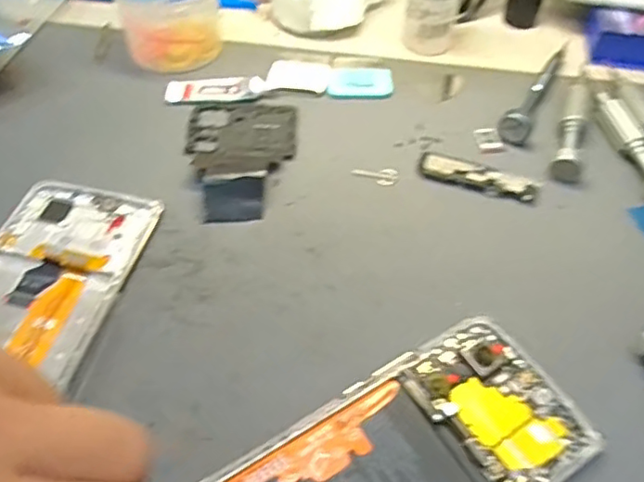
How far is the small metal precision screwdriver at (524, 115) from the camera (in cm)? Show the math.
Edge pixels: (564, 44), (517, 146)
Real size across the view ≈ 7.0 cm
Size in the image = √((564 − 517)² + (146 − 44)²) = 112 px
Focal length ≈ 590 px
Depth = focal length × real size / size in the image = 590 × 7.0 / 112 = 36.9 cm
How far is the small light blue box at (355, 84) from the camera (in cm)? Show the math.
Edge pixels: (327, 84), (393, 84)
Real size across the view ≈ 4.2 cm
Size in the image = 393 − 327 = 66 px
Depth = focal length × real size / size in the image = 590 × 4.2 / 66 = 37.5 cm
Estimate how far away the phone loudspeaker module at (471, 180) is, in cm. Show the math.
Edge pixels: (419, 162), (538, 192)
Real size across the view ≈ 6.7 cm
Size in the image = √((538 − 419)² + (192 − 162)²) = 123 px
Depth = focal length × real size / size in the image = 590 × 6.7 / 123 = 32.1 cm
